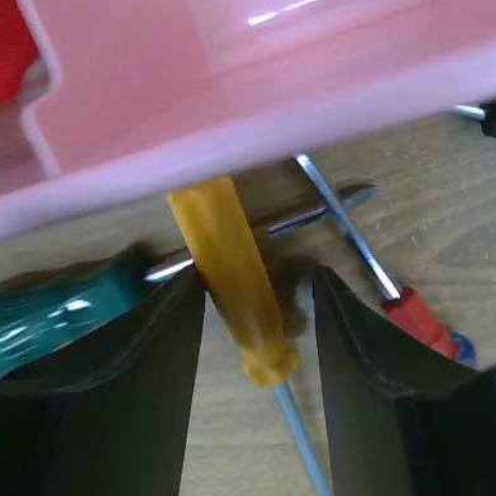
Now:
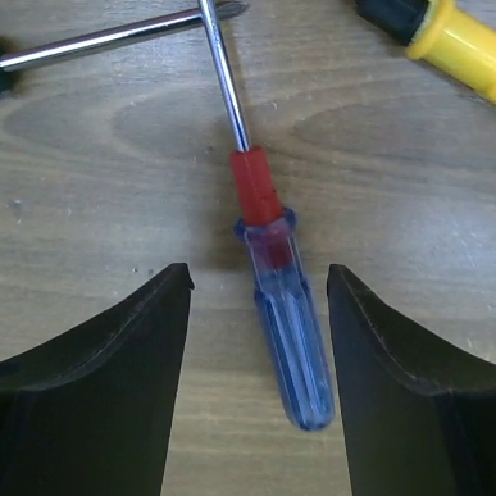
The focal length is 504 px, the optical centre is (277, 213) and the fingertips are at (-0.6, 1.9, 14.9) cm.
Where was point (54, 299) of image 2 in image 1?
[241, 451]
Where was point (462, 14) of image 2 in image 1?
out of view
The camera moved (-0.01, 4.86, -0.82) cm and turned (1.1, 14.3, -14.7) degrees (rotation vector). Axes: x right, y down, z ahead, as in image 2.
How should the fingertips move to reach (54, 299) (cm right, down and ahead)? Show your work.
In image 1: (241, 451)
Lens distortion: small
Corrected for the turn = (241, 451) rotated by (-1.1, -14.3, 14.7) degrees = (43, 444)
Parallax in y = 444 − 299 = 145 px
Pixels from centre = 444 − 213 = 231 px
Depth = (focal length × move down − pixels from centre × move ahead) / parallax = (504 × 4.86 − 231 × (-0.82)) / 145 = (2449.44 − (-189.42)) / 145 = 2638.86 / 145 = 18.2 cm
Right of the camera = (x − centre x) × depth / focal length = (54 − 277) × 18.2 / 504 = -8.1 cm
Down from the camera = (y − centre y) × depth / focal length = (299 − 213) × 18.2 / 504 = 3.1 cm
Offset = (right, down, depth) − fingertips = (-8.1, 3.1, 18.2) − (-0.6, 1.9, 14.9) = (-7.5, 1.2, 3.3) cm
Is that point where the fingertips would close? no
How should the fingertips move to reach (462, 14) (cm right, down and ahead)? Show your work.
In image 1: out of view, so can't triangulate
Depth ≈ 13.4 cm
Right of the camera = (x − centre x) × depth / focal length = (462 − 277) × 13.4 / 504 = 4.9 cm
Down from the camera = (y − centre y) × depth / focal length = (14 − 213) × 13.4 / 504 = -5.3 cm
Offset = (right, down, depth) − fingertips = (4.9, -5.3, 13.4) − (-0.6, 1.9, 14.9) = (5.5, -7.2, -1.5) cm
Is that point where the fingertips would close? no
